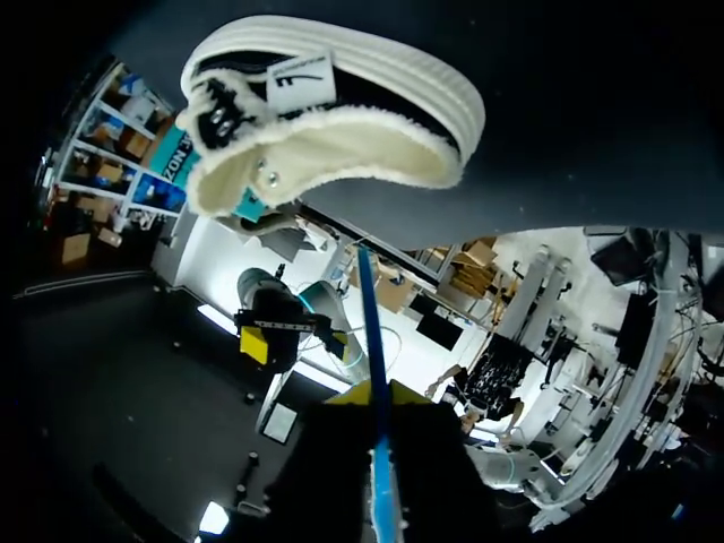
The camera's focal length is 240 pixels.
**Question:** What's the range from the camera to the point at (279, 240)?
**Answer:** 2.95 m

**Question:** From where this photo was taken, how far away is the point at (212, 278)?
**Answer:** 3.26 m

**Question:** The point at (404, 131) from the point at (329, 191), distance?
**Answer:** 0.43 m

